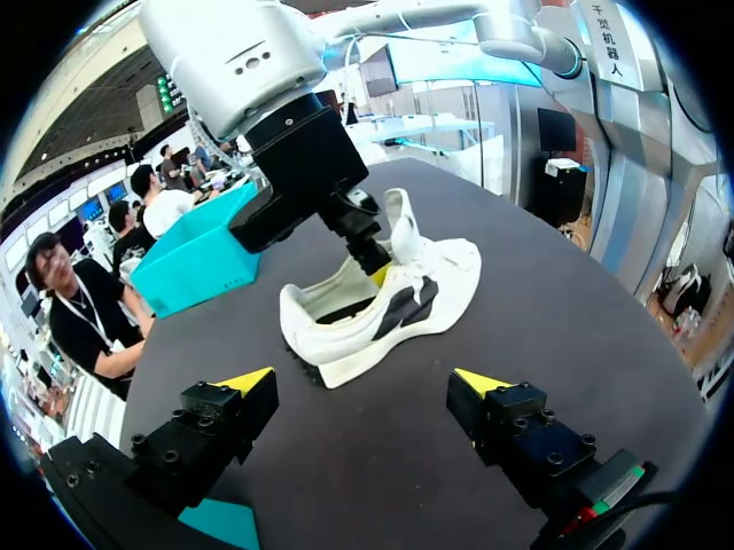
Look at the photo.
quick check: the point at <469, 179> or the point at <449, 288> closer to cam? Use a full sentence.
Of the point at <469, 179> and the point at <449, 288>, the lower depth value goes to the point at <449, 288>.
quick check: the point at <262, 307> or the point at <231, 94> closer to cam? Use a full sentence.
Of the point at <262, 307> and the point at <231, 94>, the lower depth value goes to the point at <231, 94>.
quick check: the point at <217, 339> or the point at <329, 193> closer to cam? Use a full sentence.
Of the point at <217, 339> and the point at <329, 193>, the lower depth value goes to the point at <329, 193>.
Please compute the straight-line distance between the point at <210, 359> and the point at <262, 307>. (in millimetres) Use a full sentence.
The Euclidean distance from the point at <210, 359> to the point at <262, 307> measures 132 mm.
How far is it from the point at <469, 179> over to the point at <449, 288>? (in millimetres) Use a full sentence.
Between the point at <469, 179> and the point at <449, 288>, the distance is 2125 mm.
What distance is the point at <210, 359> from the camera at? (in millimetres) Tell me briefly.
The point at <210, 359> sits 325 mm from the camera.
